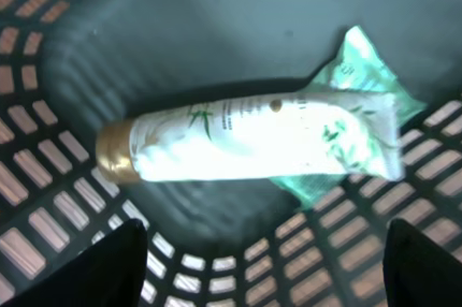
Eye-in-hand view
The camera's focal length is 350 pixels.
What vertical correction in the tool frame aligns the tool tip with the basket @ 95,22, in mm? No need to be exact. 19 up
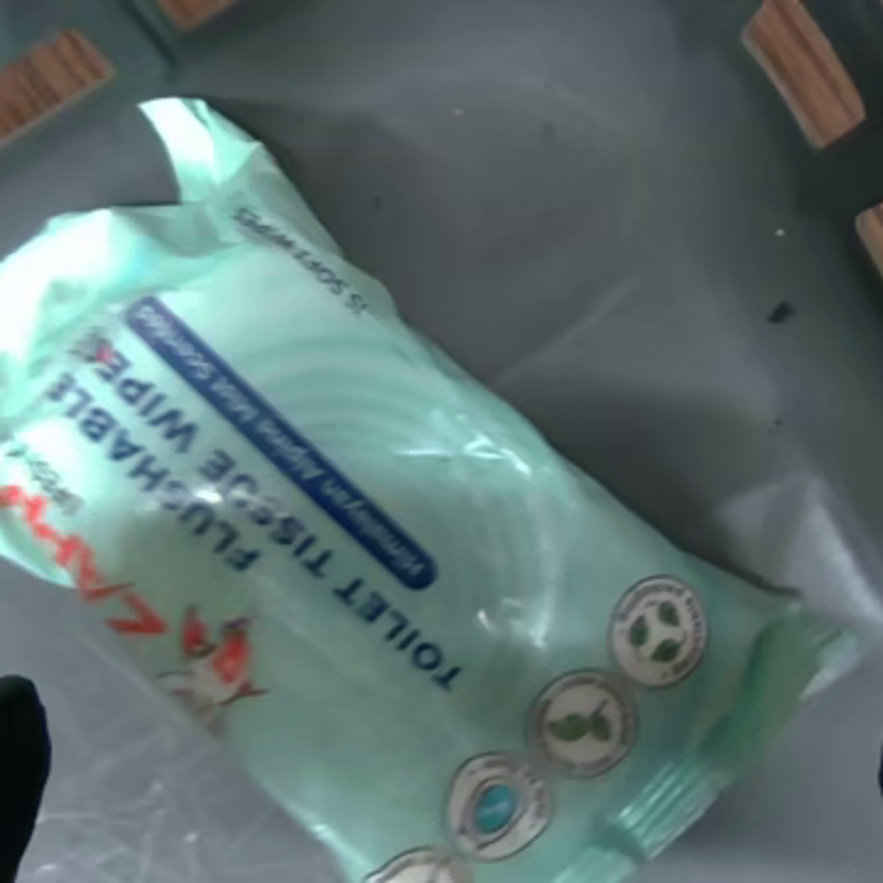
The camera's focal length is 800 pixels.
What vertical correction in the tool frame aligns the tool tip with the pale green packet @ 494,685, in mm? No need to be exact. 2 up
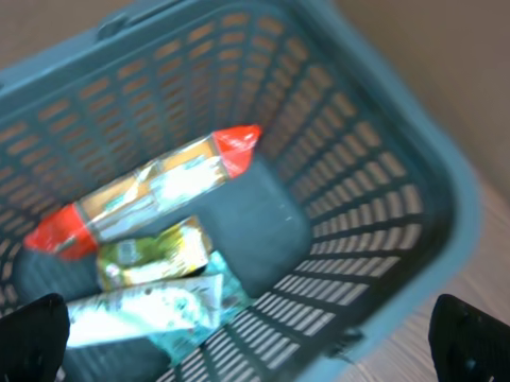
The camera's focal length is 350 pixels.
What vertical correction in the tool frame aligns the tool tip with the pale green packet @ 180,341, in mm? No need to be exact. 272 down
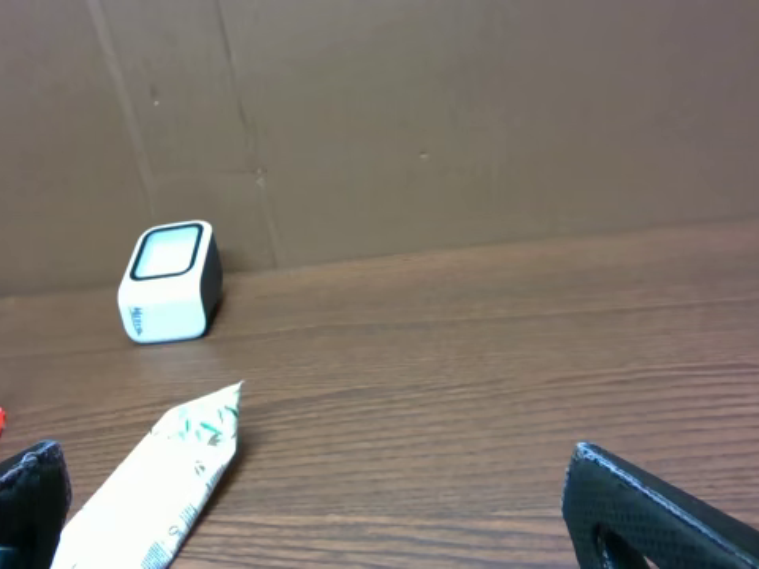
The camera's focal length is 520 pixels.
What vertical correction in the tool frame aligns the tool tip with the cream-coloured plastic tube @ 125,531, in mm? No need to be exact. 169 down
